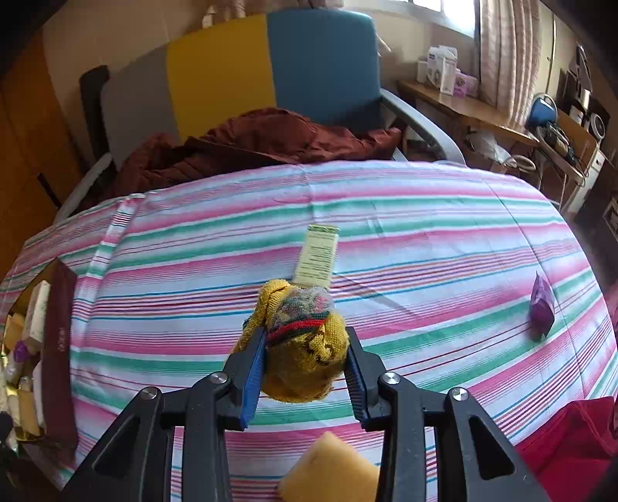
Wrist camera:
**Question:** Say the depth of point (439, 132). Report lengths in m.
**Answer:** Approx. 0.456 m.

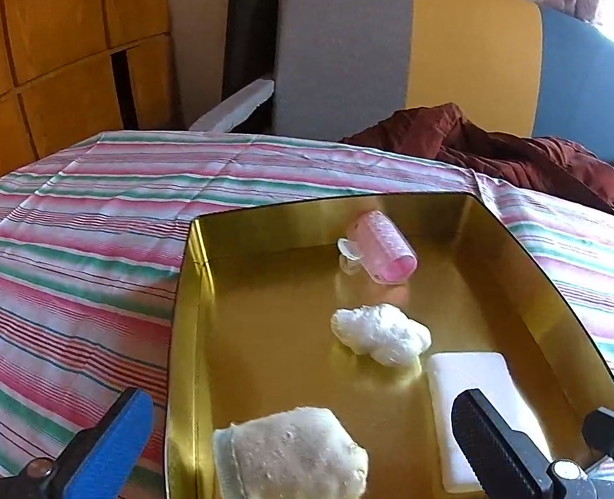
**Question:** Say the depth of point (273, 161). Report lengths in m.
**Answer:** Approx. 0.512 m.

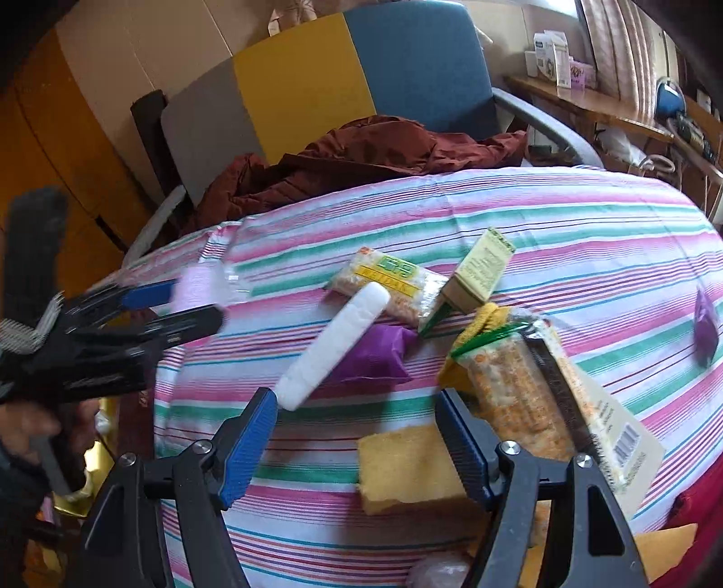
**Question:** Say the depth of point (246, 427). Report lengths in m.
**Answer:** Approx. 0.082 m.

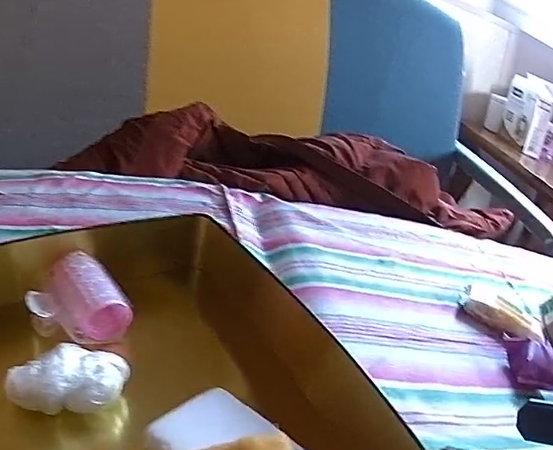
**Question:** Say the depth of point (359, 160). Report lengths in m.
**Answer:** Approx. 0.728 m.

